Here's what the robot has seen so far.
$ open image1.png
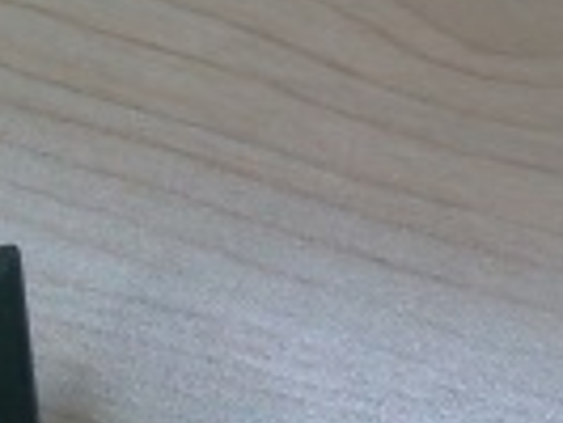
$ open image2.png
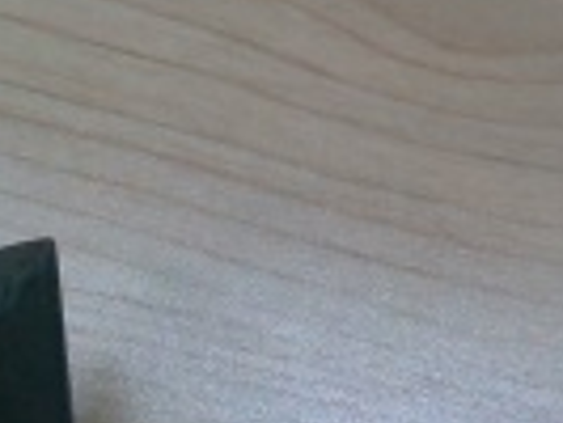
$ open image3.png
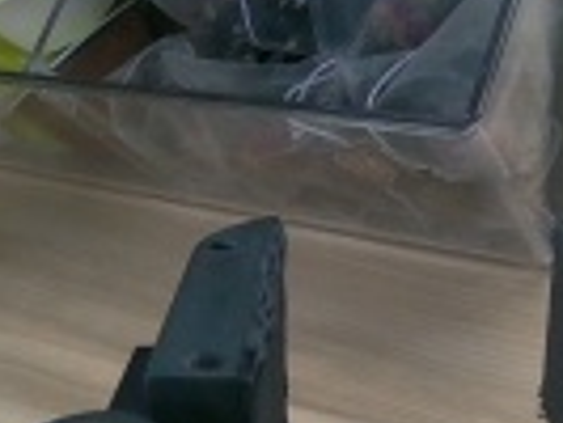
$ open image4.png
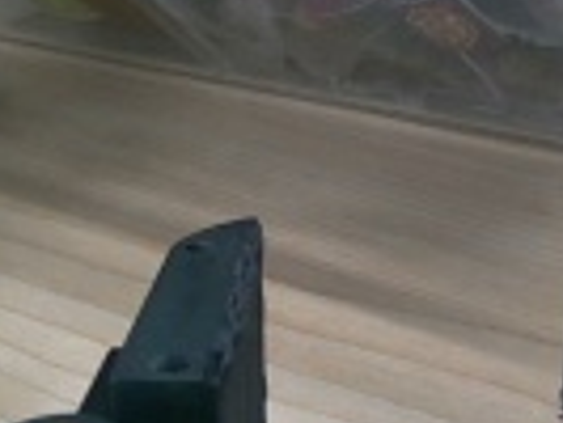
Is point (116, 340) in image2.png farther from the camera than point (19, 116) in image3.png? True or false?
false
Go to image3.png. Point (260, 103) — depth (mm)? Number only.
203
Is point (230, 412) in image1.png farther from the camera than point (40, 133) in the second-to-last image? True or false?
false
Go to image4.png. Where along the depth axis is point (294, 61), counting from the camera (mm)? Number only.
248
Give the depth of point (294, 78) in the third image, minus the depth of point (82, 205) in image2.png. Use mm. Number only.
138
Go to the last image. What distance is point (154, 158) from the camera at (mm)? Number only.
268
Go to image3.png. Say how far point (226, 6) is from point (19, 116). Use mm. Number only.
82
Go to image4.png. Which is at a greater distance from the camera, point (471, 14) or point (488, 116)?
point (488, 116)
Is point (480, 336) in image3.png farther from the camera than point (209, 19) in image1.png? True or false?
true
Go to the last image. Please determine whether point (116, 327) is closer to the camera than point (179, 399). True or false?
false
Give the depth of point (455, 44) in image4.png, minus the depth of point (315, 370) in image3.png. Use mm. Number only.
-42
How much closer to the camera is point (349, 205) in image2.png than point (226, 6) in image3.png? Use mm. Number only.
157
